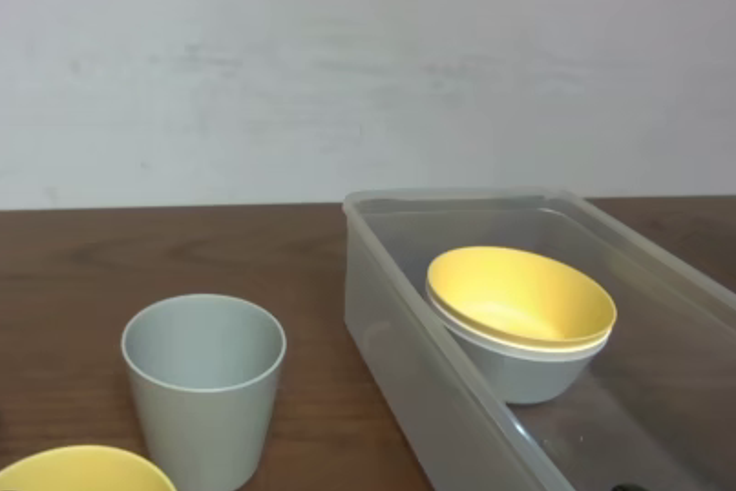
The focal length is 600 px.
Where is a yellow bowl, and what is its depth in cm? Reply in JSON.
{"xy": [514, 292], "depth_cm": 42.0}
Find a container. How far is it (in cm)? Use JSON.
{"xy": [696, 417], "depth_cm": 34.4}
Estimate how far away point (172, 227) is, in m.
0.561
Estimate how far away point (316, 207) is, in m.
0.630
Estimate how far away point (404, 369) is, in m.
0.331
